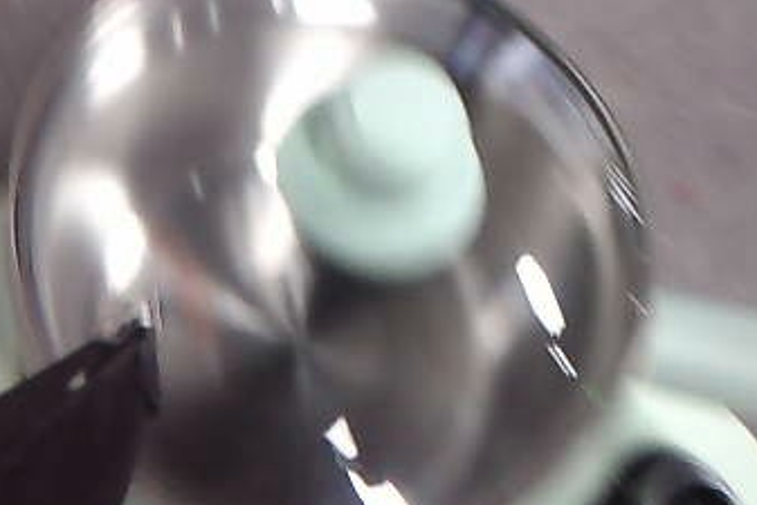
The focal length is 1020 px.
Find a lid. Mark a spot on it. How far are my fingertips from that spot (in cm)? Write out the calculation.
Where the fingertips would meet: pixel (519, 349), depth ≈ 12.3 cm
Lid: pixel (396, 322), depth ≈ 23.3 cm
Forward = object depth − fingertip depth = 23.3 − 12.3 = 11.0 cm
Right of the fingertips ≈ -2.7 cm
Down from the fingertips ≈ 2.0 cm
Total distance = √(forward² + right² + down²) = √(11.0² + (-2.7)² + 2.0²) = 11.5 cm
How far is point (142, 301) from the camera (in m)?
0.222
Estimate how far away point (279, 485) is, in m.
0.212
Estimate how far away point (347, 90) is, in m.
0.221
